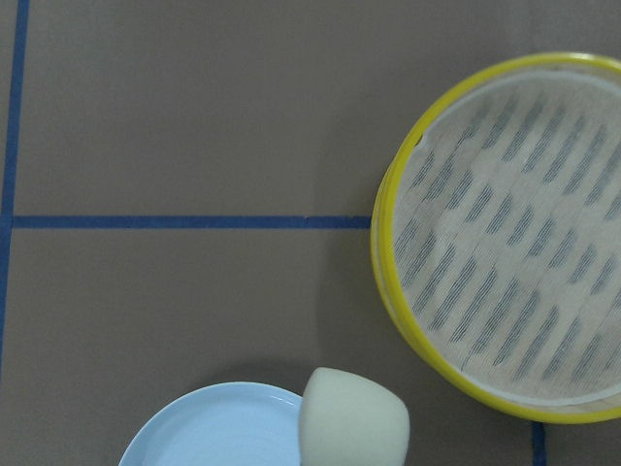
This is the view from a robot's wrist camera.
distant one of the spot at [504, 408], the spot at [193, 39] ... the spot at [193, 39]
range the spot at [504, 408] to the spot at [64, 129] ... 37 centimetres
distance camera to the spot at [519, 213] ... 31 centimetres
